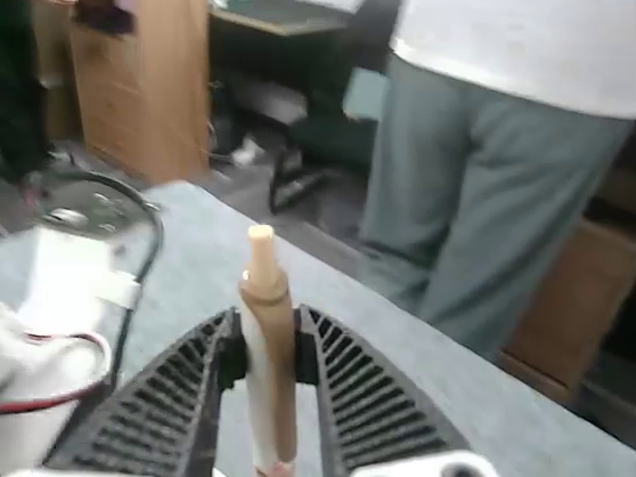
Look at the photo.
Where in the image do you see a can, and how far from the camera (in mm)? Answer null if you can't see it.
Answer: null
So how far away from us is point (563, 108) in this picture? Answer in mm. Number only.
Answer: 594
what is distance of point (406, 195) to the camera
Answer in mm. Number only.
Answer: 782
